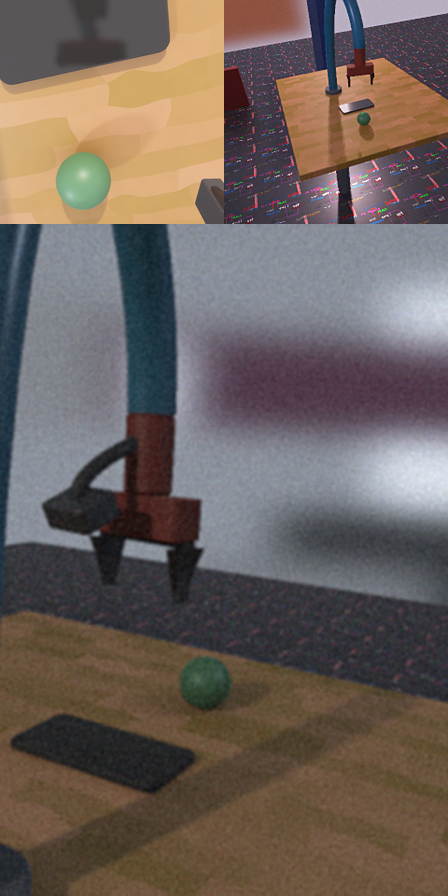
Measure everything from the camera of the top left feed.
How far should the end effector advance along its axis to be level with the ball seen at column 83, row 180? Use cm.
8.7 centimeters or so.
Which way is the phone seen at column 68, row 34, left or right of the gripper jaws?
That's left.
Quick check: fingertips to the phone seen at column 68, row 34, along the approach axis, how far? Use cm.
Looks like 13.2 centimeters.
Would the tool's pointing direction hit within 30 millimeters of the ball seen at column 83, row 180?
Nope
